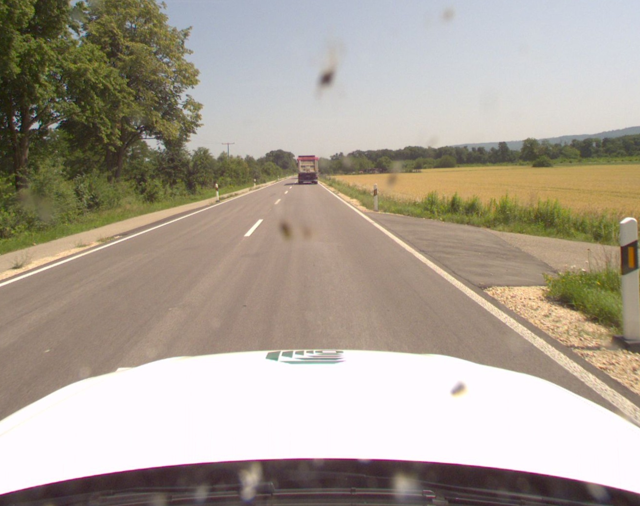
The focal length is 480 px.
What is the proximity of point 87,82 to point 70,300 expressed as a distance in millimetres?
20758

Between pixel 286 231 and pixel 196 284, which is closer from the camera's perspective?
pixel 196 284

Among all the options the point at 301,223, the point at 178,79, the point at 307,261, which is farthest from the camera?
the point at 178,79

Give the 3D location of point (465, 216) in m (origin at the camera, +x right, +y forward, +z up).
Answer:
(4.64, 15.54, 1.21)

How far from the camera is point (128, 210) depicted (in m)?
24.0

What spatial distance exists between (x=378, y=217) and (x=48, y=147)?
21227 millimetres

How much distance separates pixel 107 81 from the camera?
83.8 ft

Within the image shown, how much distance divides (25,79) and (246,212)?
11.4 meters

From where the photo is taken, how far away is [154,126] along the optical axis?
3593 cm

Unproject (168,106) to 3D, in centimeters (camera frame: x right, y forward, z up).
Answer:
(-1169, 3497, 1107)

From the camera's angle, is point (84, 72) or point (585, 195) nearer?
point (84, 72)

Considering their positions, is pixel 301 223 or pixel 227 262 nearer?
pixel 227 262

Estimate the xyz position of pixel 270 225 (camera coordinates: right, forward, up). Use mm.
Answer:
(-1448, 13909, 824)

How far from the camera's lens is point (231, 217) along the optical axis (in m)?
17.1

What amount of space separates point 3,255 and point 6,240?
230 cm

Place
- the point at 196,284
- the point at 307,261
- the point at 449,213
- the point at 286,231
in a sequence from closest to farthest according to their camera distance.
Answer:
the point at 196,284, the point at 307,261, the point at 286,231, the point at 449,213

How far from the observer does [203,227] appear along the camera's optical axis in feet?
46.7

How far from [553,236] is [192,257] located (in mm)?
9723

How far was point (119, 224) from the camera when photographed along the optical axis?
61.9 ft

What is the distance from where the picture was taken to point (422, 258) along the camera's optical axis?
8411 millimetres

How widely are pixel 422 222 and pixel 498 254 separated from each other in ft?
16.0

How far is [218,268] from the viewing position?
770 cm

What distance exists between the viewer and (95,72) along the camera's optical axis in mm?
21198
